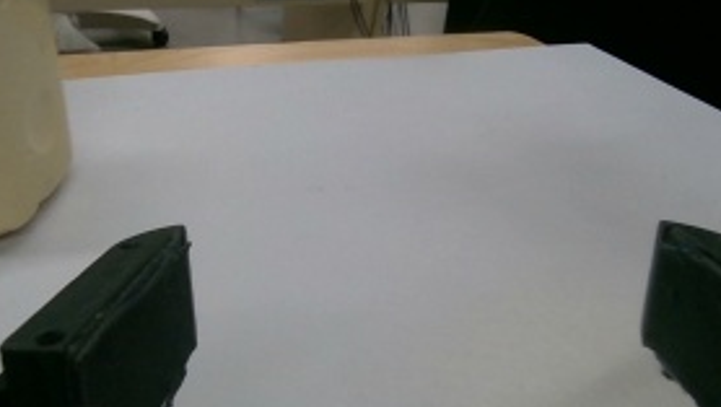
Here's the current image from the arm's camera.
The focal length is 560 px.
**Question:** Is point x=405, y=68 farther from the camera than point x=281, y=226? Yes or no?
**Answer:** yes

**Question:** Looking at this photo, what's the depth of point x=27, y=76? Report lengths in cm. Round it.
**Answer:** 24 centimetres

**Question:** Depth to point x=398, y=99, please. Report lengths in cm. Round it.
**Answer:** 44 centimetres

**Question:** Compute the depth of point x=551, y=265 in camera coordinates. Report lengths in cm. Round it.
**Answer:** 30 centimetres

